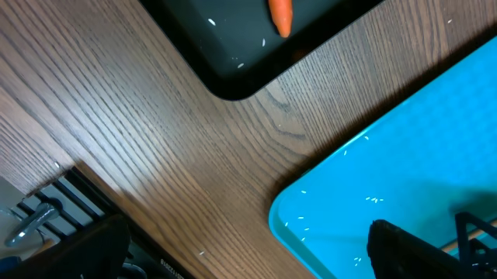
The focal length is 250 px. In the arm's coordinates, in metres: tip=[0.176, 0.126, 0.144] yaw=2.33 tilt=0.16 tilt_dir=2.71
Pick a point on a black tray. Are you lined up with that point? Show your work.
Black tray: pixel (216, 46)
Going straight down, the gripper lands at: (224, 113)
Error right in the picture ≈ -0.005 m
Error up in the picture ≈ 0.059 m
Picture right, in the arm's axes = (cos(yaw), sin(yaw)) = (cos(2.33), sin(2.33)) = (-0.688, 0.725)
Picture up, in the arm's axes = (-sin(yaw), cos(yaw)) = (-0.725, -0.688)
Move = error right · picture right + error up · picture up = -0.005 · (-0.688, 0.725) + 0.059 · (-0.725, -0.688) = (-0.039, -0.044) m
Target = tip + move = (0.176, 0.126) + (-0.039, -0.044) = (0.137, 0.082) m
Distance to move = √((-0.039)² + (-0.044)²) = 0.059 m
Lined up (within 0.02 m)? 0.059 ≥ 0.02, so no
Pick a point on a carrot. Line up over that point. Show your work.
Carrot: pixel (285, 18)
Going straight down, the gripper lands at: (224, 113)
Error right in the picture ≈ 0.047 m
Error up in the picture ≈ 0.080 m
Picture right, in the arm's axes = (cos(yaw), sin(yaw)) = (cos(2.33), sin(2.33)) = (-0.688, 0.725)
Picture up, in the arm's axes = (-sin(yaw), cos(yaw)) = (-0.725, -0.688)
Move = error right · picture right + error up · picture up = 0.047 · (-0.688, 0.725) + 0.080 · (-0.725, -0.688) = (-0.090, -0.021) m
Target = tip + move = (0.176, 0.126) + (-0.090, -0.021) = (0.086, 0.105) m
Distance to move = √((-0.090)² + (-0.021)²) = 0.092 m
Lined up to begin with (within 0.02 m)? 0.092 ≥ 0.02, so no
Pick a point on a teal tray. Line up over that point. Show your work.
Teal tray: pixel (416, 163)
Going straight down, the gripper lands at: (224, 113)
Error right in the picture ≈ 0.219 m
Error up in the picture ≈ -0.066 m
Picture right, in the arm's axes = (cos(yaw), sin(yaw)) = (cos(2.33), sin(2.33)) = (-0.688, 0.725)
Picture up, in the arm's axes = (-sin(yaw), cos(yaw)) = (-0.725, -0.688)
Move = error right · picture right + error up · picture up = 0.219 · (-0.688, 0.725) + (-0.066) · (-0.725, -0.688) = (-0.103, 0.204) m
Target = tip + move = (0.176, 0.126) + (-0.103, 0.204) = (0.073, 0.330) m
Distance to move = √((-0.103)² + 0.204²) = 0.229 m
Lined up to begin with (within 0.02 m)? 0.229 ≥ 0.02, so no
